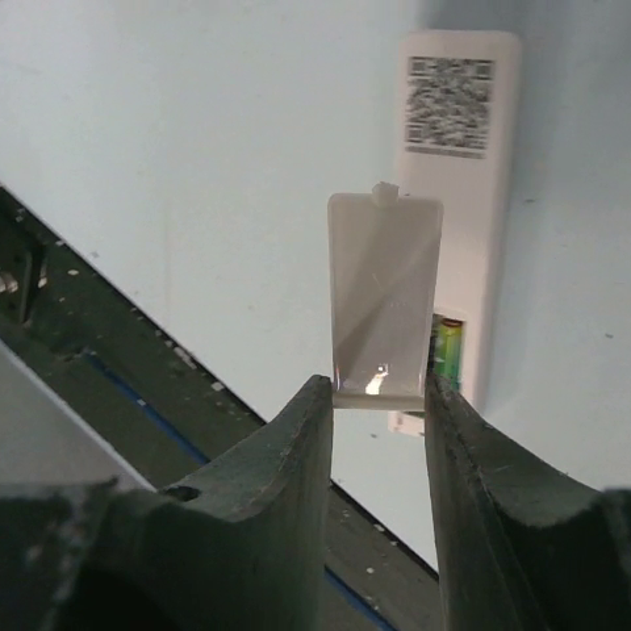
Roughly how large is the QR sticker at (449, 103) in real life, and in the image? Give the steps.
Actual size ≈ 2.7 cm
Endpoints: (446, 154), (452, 58)
Size in pixels = √((452 − 446)² + (154 − 58)²) = 96 px
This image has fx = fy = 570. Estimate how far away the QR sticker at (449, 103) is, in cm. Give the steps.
Depth = focal length × actual size / size in pixels = 570 × 2.7 / 96 = 16.0 cm
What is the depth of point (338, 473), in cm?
29.1
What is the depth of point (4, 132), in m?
0.303
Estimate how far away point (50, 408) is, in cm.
39.4
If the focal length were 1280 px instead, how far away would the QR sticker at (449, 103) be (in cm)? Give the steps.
Depth = focal length × actual size / size in pixels = 1280 × 2.7 / 96 = 36.0 cm
